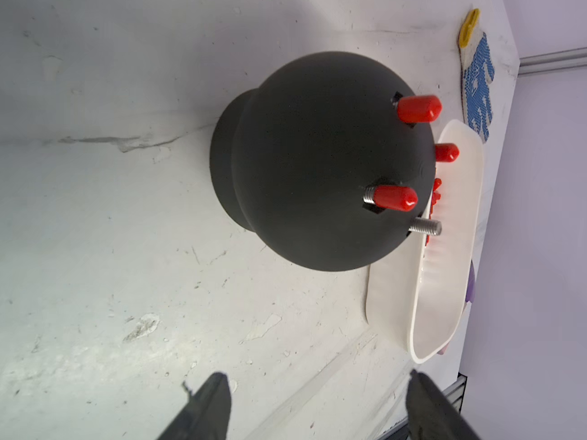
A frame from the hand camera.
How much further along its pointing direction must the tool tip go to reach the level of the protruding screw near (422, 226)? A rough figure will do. 3 in
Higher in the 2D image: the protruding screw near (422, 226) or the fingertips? the protruding screw near (422, 226)
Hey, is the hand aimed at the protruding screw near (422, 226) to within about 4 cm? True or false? false
